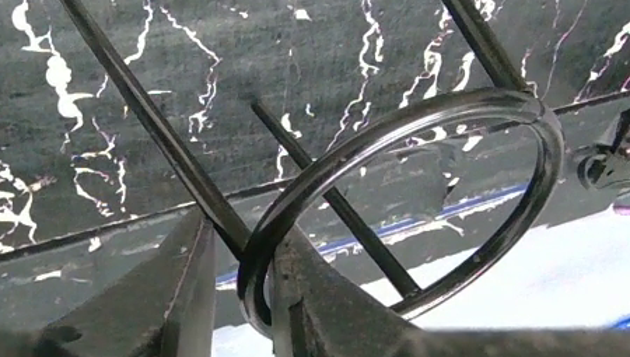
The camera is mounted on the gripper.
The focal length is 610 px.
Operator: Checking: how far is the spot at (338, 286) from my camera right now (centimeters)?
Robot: 10
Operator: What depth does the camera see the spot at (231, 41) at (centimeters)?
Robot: 24
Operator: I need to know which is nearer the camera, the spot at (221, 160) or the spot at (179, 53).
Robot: spot at (179, 53)
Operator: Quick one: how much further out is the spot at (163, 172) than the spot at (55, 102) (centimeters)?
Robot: 5
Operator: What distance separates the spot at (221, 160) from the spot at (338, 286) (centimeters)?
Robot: 19
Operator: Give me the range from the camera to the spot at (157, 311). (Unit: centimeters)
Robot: 8
